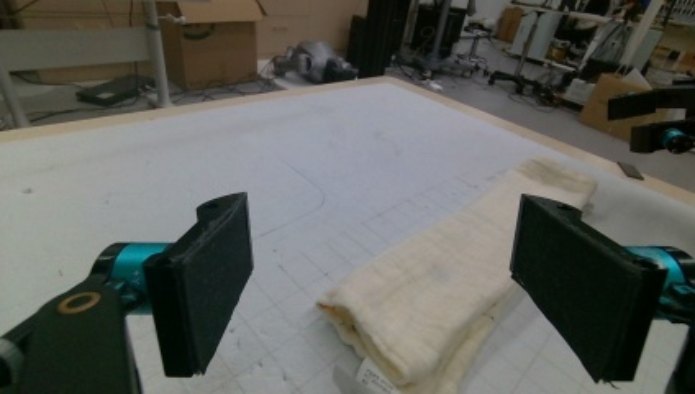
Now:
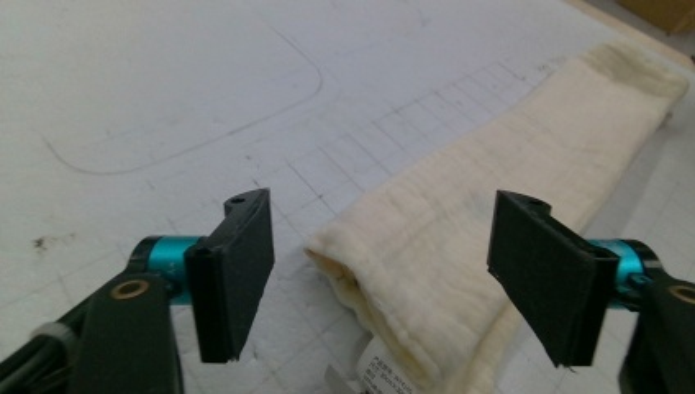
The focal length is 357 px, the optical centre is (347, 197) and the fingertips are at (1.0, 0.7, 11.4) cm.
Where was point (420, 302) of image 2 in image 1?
[396, 332]
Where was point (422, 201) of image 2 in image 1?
[396, 270]
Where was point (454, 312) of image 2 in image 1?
[421, 339]
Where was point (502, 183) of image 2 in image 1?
[455, 256]
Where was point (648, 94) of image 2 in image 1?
[568, 191]
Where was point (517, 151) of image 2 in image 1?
[466, 236]
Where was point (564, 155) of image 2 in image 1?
[501, 236]
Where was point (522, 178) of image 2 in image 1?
[469, 253]
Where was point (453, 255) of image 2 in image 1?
[420, 305]
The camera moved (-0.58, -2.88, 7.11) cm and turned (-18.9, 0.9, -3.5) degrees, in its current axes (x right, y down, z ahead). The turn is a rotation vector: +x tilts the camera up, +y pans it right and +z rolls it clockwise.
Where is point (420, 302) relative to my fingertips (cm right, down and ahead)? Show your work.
Match in image 1: (396, 332)
Lens distortion: small
With the camera's turn undone = (396, 332) rotated by (18.9, -0.9, 3.5) degrees = (383, 211)
Shift in y = 211 - 302 = -91 px
Pixels from centre = 211 - 197 = 14 px
Depth = (focal length × move down - pixels from centre × move ahead) / shift = (357 × (-2.88) - 14 × 7.11) / (-91) = (-1028.16 - 99.54) / (-91) = -1127.7 / (-91) = 12.4 cm
Right of the camera = (x - centre x) × depth / focal length = (420 - 347) × 12.4 / 357 = 2.5 cm
Down from the camera = (y - centre y) × depth / focal length = (302 - 197) × 12.4 / 357 = 3.6 cm
From the fingertips = (right, down, depth) - fingertips = (2.5, 3.6, 12.4) - (1.0, 0.7, 11.4) = (1.5, 2.9, 1.0) cm
Between the fingers? no
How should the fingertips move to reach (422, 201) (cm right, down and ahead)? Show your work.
Match in image 1: (396, 270)
Lens distortion: small
With the camera's turn undone = (396, 270) rotated by (18.9, -0.9, 3.5) degrees = (389, 154)
Shift in y = 154 - 201 = -47 px
Pixels from centre = 154 - 197 = -43 px
Depth = (focal length × move down - pixels from centre × move ahead) / shift = (357 × (-2.88) - (-43) × 7.11) / (-47) = (-1028.16 - (-305.73)) / (-47) = -722.43 / (-47) = 15.4 cm
Right of the camera = (x - centre x) × depth / focal length = (422 - 347) × 15.4 / 357 = 3.2 cm
Down from the camera = (y - centre y) × depth / focal length = (201 - 197) × 15.4 / 357 = 0.2 cm
From the fingertips = (right, down, depth) - fingertips = (3.2, 0.2, 15.4) - (1.0, 0.7, 11.4) = (2.2, -0.5, 4.0) cm
Between the fingers? no
